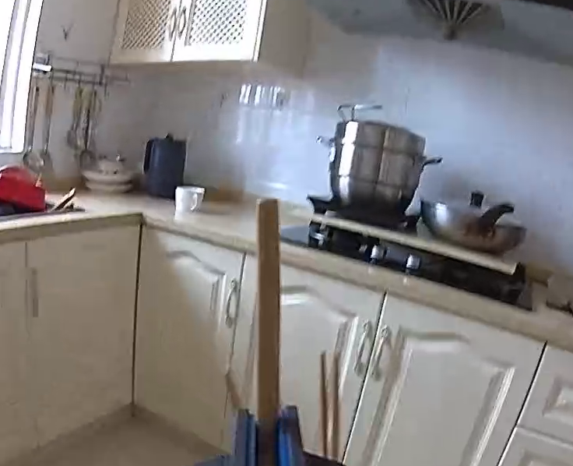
### How far into the scene is point (325, 40), counting from the camera?
176cm.

### I want to know how far point (45, 327) is from point (325, 40).
141cm.

### What's the distance from my viewpoint to point (564, 68)?
135cm.

### I want the one farther from the camera, point (45, 327) or point (131, 448).
Point (131, 448).

### I'd like the distance from the camera to point (543, 400).
96cm.

### Point (49, 425) — depth?
128cm.

### Find the distance between point (408, 330) and the camera.
111cm.

### What's the 3D distance point (131, 448) to point (49, 425)?
30cm.

